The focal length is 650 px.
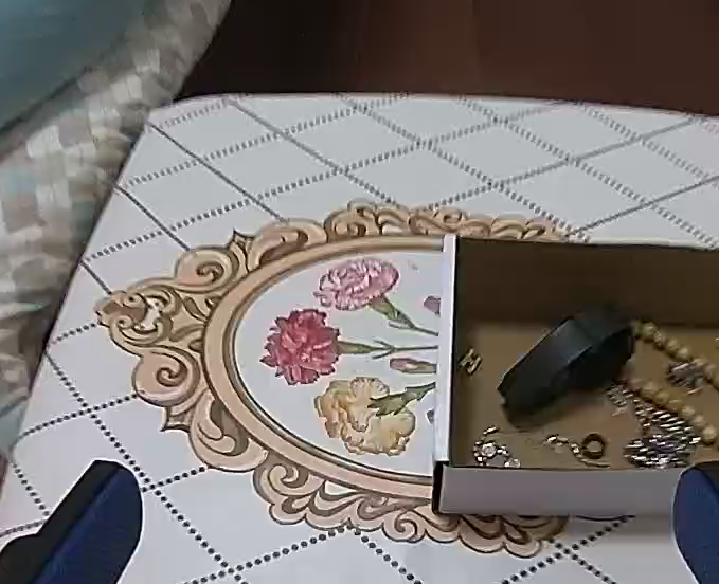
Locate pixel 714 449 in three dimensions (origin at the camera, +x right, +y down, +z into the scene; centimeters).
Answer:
(18.7, 8.5, 30.1)

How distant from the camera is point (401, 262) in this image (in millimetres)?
391

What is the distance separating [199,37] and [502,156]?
0.363 m

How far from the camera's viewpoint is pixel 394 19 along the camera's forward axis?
1338 millimetres

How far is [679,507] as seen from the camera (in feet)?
0.343

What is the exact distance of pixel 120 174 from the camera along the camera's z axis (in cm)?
50.1

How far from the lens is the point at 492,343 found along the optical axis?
0.352m

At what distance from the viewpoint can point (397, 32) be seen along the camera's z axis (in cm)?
130.4

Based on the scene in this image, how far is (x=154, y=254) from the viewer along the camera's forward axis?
1.341ft

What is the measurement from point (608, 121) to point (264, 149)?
0.259m

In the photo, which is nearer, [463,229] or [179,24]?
[463,229]

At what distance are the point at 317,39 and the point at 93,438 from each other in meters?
1.152

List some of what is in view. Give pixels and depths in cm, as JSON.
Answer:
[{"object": "box", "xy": [619, 490], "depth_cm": 25.4}]

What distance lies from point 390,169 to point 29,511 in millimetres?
315

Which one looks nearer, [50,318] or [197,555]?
[197,555]

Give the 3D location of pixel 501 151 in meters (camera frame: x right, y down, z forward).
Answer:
(0.099, -0.098, 0.440)

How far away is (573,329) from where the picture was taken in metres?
0.298

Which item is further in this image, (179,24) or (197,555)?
(179,24)
